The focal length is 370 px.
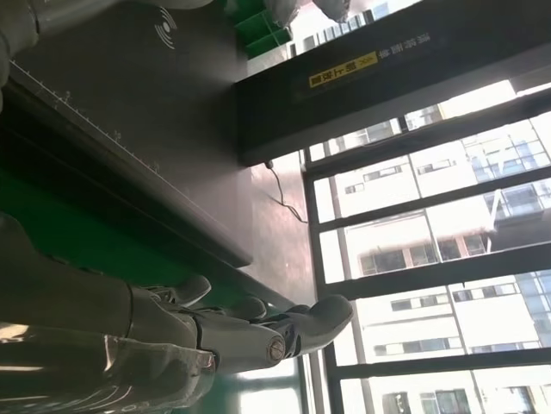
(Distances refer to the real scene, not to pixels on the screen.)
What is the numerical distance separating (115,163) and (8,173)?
77 millimetres

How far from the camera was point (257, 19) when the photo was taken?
629 mm

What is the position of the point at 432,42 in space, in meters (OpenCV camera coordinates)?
(0.177, -0.186, 0.433)

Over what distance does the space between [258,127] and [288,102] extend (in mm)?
51

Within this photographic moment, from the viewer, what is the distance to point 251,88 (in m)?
0.532

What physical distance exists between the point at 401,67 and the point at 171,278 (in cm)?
35.9

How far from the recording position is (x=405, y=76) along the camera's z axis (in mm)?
434

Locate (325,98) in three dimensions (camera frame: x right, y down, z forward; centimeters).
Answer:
(6.1, -13.5, 47.0)

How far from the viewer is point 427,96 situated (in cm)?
42.5

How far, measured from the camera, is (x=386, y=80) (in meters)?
0.442

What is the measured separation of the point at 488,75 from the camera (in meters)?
0.402

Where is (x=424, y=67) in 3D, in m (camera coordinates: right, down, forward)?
(0.166, -0.155, 0.427)

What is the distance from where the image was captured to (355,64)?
0.473 meters

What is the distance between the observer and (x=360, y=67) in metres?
0.466

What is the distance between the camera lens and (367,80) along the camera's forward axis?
0.454 meters

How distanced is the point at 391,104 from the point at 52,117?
349 millimetres
